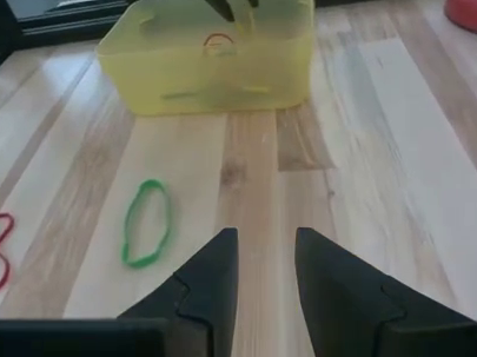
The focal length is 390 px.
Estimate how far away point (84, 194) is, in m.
0.298
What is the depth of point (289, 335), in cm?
19.7
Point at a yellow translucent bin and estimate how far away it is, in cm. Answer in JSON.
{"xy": [189, 63], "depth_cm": 31.5}
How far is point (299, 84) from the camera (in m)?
0.324
